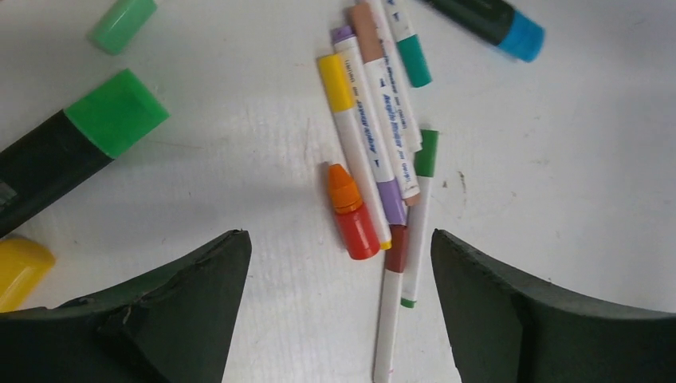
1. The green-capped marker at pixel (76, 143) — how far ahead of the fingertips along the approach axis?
25mm
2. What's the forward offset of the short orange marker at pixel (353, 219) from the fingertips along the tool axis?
36mm
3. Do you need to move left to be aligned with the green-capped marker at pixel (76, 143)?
yes
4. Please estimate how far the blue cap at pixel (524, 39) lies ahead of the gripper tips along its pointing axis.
144mm
